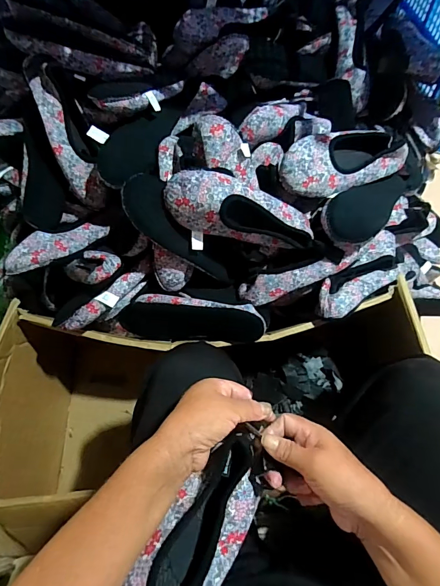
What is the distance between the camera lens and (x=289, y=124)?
673mm

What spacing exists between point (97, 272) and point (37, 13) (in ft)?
1.744

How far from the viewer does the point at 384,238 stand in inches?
26.67

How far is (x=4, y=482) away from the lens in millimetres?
643

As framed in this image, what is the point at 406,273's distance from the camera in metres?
0.692

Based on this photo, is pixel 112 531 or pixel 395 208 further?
pixel 395 208

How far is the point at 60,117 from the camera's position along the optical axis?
62.9cm

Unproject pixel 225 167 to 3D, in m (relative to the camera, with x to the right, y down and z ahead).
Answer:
(0.009, -0.203, 0.594)

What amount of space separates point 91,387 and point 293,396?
469 mm

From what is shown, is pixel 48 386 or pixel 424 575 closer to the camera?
pixel 424 575

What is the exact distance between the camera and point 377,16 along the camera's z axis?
837 millimetres

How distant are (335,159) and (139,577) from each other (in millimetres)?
637

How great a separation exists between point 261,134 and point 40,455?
750 mm

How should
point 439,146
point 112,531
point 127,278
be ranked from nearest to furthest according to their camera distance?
point 112,531
point 127,278
point 439,146

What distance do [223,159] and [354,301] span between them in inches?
12.68

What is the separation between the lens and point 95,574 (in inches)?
11.50

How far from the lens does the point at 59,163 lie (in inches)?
25.05

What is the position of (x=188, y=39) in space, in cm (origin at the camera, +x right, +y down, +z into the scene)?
(-6.5, -52.1, 75.1)

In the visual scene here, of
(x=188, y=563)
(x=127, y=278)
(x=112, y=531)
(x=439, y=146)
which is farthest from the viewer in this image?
(x=439, y=146)

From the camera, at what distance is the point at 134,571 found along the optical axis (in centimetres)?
33.7

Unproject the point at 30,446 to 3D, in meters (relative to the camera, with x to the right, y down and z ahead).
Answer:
(-0.371, 0.300, 0.717)

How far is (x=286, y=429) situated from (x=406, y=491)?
0.149m

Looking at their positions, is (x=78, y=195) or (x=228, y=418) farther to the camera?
(x=78, y=195)
